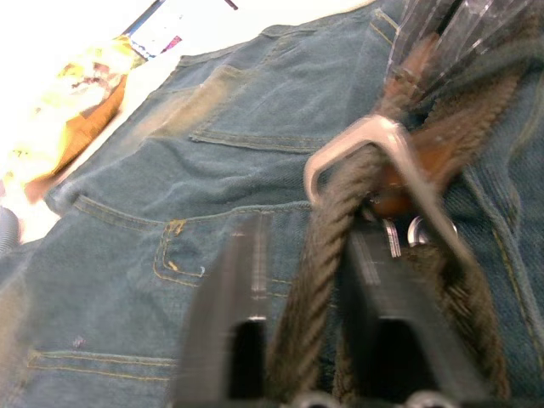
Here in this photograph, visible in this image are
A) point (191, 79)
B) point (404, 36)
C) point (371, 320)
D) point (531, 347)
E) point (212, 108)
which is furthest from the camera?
point (191, 79)

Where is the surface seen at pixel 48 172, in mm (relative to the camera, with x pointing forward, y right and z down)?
(414, -280, -41)

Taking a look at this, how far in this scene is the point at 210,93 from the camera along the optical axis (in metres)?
0.328

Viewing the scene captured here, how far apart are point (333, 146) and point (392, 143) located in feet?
0.055

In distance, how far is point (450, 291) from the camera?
78 millimetres

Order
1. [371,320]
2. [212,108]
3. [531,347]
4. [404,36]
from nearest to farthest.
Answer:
[371,320] < [531,347] < [404,36] < [212,108]

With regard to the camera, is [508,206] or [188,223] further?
[188,223]

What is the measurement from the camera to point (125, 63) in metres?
0.468

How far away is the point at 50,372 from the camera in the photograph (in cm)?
17.4

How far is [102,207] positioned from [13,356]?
0.350 feet

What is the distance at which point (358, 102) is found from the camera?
18.7cm

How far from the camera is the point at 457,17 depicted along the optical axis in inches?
3.66

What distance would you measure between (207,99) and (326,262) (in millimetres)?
284

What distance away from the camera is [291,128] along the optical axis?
21.1cm

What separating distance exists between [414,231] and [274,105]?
179 mm

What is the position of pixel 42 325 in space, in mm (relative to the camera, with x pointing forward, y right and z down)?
(201, -139, 73)

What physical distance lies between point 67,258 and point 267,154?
15.7 cm

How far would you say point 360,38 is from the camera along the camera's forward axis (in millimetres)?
245

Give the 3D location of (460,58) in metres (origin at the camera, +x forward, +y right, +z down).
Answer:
(0.096, 0.054, -0.042)

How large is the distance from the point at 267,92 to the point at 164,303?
17.9 cm

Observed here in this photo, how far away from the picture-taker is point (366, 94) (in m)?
0.186

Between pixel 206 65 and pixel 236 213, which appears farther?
pixel 206 65

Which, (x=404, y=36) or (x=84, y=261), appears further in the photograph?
(x=84, y=261)
